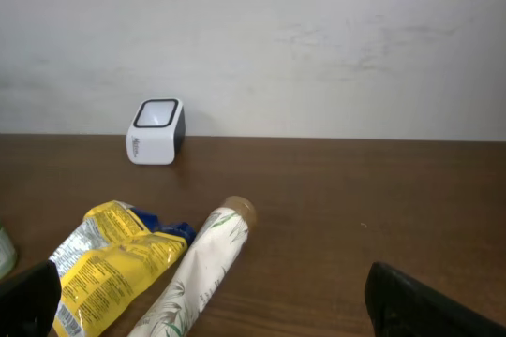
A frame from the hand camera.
Question: Would the white tube appear on the left or right if this photo were shown mirrored?
a: right
b: left
Answer: a

Question: If I draw an arrow from the gripper to the yellow packet at (115, 268), does it point right or left?
a: left
b: right
Answer: a

Question: Going by the picture, should the white tube be shifted right or left to make it more off-centre?
a: left
b: right
Answer: a

